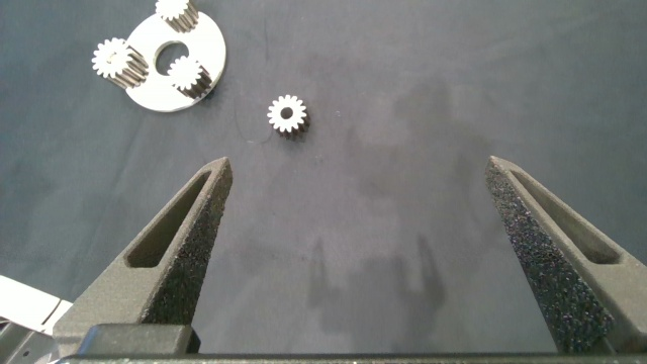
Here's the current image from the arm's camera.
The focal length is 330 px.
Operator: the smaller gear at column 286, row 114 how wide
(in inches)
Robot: Approximately 1.6 inches.
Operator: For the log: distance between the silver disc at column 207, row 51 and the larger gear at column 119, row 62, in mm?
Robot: It's about 98 millimeters.
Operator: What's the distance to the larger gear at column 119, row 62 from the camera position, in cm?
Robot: About 37.2 centimeters from the camera.
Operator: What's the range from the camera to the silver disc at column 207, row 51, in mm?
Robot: The depth is 397 millimeters.
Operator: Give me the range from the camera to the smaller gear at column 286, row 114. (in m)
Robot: Maybe 0.356 meters.
